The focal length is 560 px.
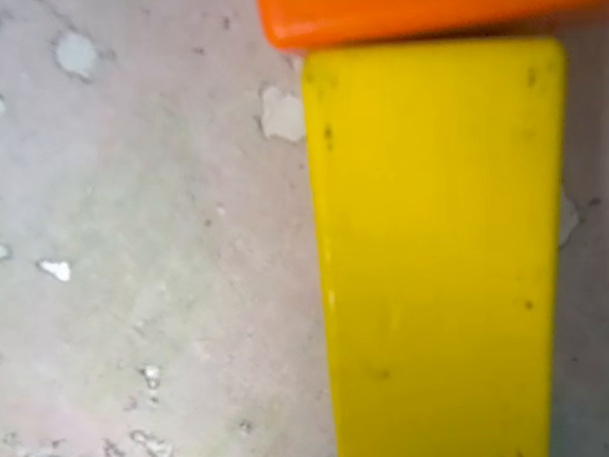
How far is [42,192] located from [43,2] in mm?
26

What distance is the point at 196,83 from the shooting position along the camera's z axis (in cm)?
9.4

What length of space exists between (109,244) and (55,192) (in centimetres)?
1.1

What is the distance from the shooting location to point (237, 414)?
103 mm

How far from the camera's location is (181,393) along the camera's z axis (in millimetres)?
104

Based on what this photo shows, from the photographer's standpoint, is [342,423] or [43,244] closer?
[342,423]

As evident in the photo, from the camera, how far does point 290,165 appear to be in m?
0.093

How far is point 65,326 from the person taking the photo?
0.104 meters

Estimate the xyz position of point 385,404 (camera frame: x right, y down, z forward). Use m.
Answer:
(0.010, 0.021, 0.068)

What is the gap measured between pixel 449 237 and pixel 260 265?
0.137 ft

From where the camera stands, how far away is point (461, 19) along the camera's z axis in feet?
0.195

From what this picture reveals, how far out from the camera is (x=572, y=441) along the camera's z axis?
0.094m

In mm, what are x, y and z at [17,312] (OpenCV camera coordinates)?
(-48, 14, 105)

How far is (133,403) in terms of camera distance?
0.106 meters

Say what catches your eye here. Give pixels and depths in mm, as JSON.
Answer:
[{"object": "yellow brick", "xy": [436, 284], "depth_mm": 64}]
